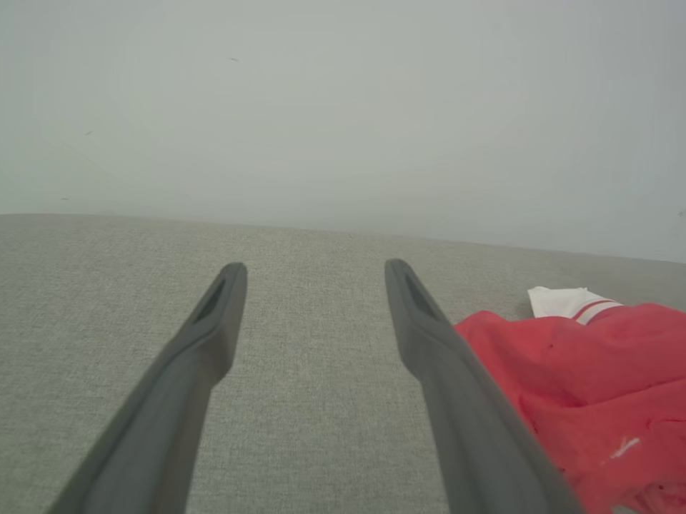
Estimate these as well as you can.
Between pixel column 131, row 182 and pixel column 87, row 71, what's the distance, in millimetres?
159 millimetres
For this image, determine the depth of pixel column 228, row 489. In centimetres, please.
17.2 centimetres
